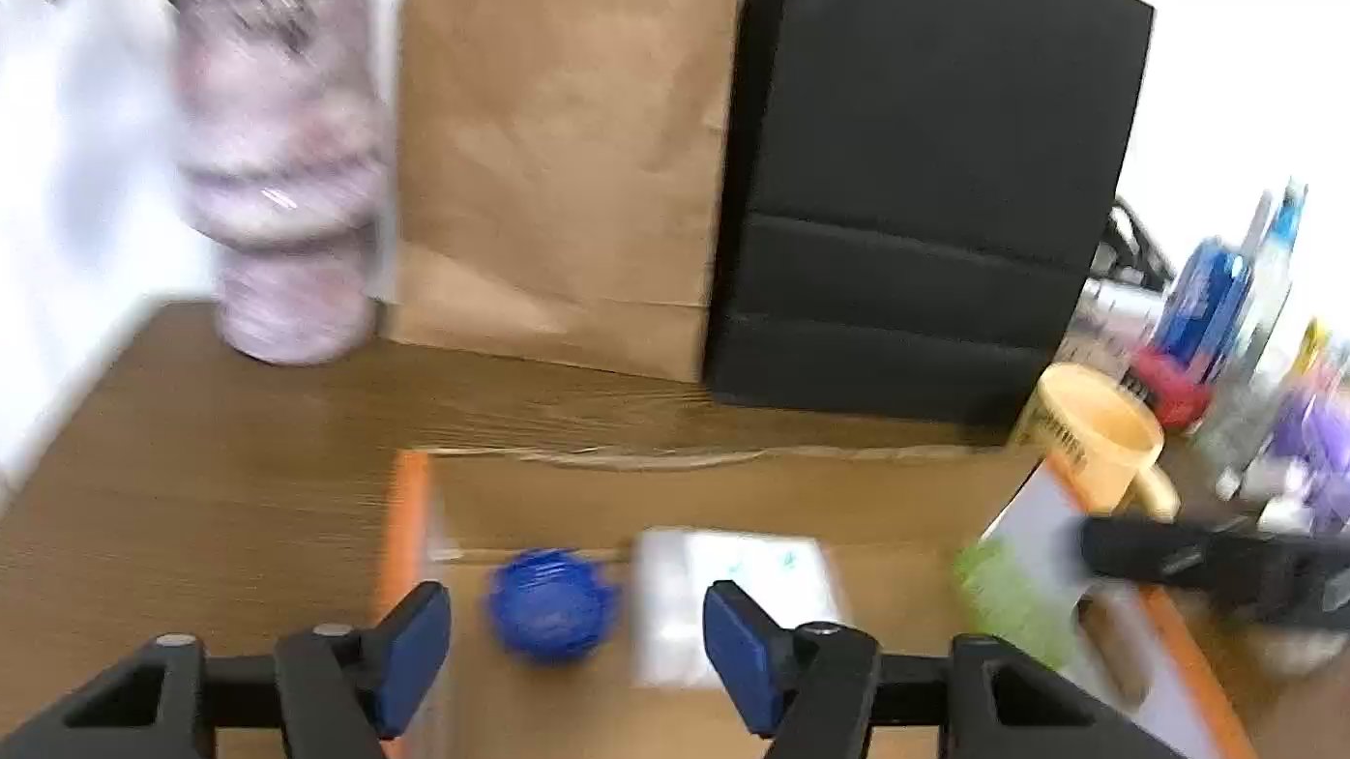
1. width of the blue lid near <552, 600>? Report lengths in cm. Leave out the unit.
5.2
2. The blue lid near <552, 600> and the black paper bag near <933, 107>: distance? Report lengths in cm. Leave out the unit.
33.2
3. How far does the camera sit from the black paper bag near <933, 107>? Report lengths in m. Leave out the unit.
0.345
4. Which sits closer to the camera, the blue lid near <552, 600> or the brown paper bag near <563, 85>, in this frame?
blue lid
